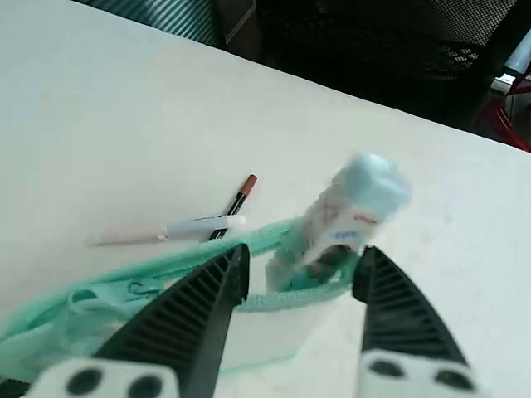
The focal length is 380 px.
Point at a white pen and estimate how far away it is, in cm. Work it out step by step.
Position in the image: (120, 234)
Endpoints: (99, 237), (243, 222)
Size in the image = √((243 − 99)² + (237 − 222)²) = 145 px
True size ≈ 13.7 cm
Distance = focal length × true size / size in the image = 380 × 13.7 / 145 = 35.9 cm
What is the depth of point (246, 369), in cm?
31.0
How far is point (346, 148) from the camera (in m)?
0.402
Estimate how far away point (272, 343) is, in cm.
31.1
